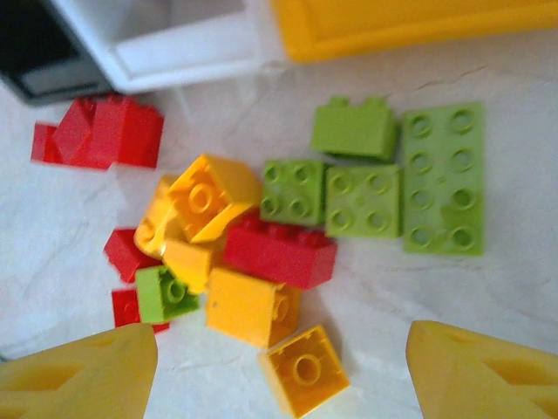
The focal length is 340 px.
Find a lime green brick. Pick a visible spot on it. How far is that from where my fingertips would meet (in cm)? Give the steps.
Where the fingertips would meet: pixel (280, 340), depth ≈ 9.3 cm
Lime green brick: pixel (442, 137), depth ≈ 14.3 cm
Forward = object depth − fingertip depth = 14.3 − 9.3 = 5.0 cm
Right of the fingertips ≈ 6.9 cm
Down from the fingertips ≈ -6.6 cm
Total distance = √(forward² + right² + down²) = √(5.0² + 6.9² + (-6.6)²) = 10.8 cm
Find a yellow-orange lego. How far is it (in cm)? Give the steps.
Location: (305, 375)
Edge pixels: (272, 390), (337, 356)
Size in pixels = √((337 − 272)² + (390 − 356)²) = 73 px
True size ≈ 3.5 cm
Distance = focal length × true size / size in pixels = 340 × 3.5 / 73 = 16.3 cm
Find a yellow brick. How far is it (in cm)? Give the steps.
Location: (255, 310)
Edge pixels: (207, 298), (297, 322)
Size in pixels = √((297 − 207)² + (322 − 298)²) = 93 px
True size ≈ 4.8 cm
Distance = focal length × true size / size in pixels = 340 × 4.8 / 93 = 17.5 cm
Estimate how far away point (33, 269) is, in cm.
32.6
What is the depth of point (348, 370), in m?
0.173
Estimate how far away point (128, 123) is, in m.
0.217
